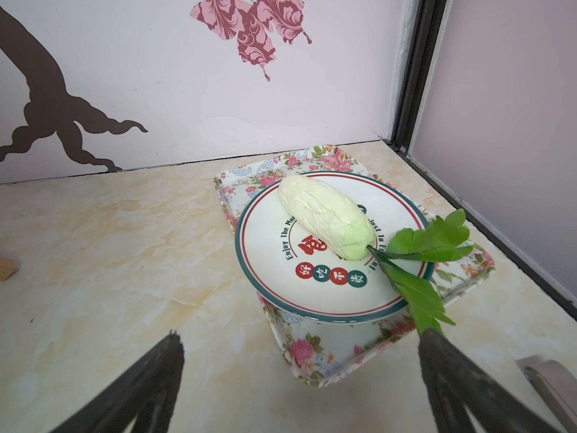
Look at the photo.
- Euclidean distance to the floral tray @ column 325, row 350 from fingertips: 4.3 inches
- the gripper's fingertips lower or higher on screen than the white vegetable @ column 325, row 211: lower
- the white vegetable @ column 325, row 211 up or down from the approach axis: down
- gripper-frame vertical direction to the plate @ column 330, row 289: down
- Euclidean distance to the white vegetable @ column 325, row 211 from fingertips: 6.5 inches
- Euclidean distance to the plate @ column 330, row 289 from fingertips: 5.4 inches
